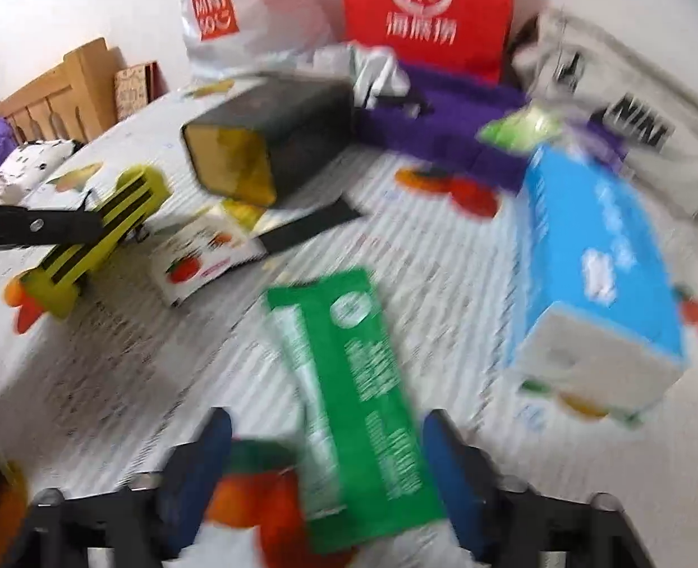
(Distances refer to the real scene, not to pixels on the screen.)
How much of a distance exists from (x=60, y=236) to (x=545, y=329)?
0.739ft

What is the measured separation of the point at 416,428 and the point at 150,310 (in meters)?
0.154

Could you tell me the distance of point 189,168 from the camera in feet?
0.910

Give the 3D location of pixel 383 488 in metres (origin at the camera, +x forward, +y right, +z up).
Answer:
(0.117, 0.015, -0.078)

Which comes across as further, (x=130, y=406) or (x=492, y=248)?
(x=492, y=248)

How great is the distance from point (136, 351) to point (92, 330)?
41mm

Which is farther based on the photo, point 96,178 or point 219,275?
point 96,178

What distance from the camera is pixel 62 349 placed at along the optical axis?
0.154m

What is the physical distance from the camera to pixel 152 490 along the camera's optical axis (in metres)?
0.062

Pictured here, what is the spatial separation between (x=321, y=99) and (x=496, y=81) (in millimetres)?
315

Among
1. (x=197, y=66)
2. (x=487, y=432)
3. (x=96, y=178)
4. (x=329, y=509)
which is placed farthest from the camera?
(x=197, y=66)

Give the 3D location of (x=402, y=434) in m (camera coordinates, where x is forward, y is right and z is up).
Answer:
(0.131, 0.022, -0.060)

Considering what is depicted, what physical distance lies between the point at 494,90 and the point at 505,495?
0.447 metres

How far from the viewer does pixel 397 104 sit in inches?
12.50

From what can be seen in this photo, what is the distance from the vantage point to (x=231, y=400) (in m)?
0.142

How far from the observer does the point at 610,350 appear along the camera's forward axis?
0.113 metres

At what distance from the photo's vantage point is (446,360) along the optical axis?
15.7 cm

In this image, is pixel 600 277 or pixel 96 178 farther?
pixel 96 178

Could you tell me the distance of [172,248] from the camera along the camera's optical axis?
203mm

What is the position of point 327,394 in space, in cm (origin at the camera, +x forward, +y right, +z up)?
(14.2, -0.9, -4.7)

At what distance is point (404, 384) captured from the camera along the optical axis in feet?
0.487

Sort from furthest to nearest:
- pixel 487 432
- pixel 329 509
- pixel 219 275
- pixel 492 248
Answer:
pixel 492 248 → pixel 219 275 → pixel 487 432 → pixel 329 509

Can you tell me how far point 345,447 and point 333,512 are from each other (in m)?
0.027
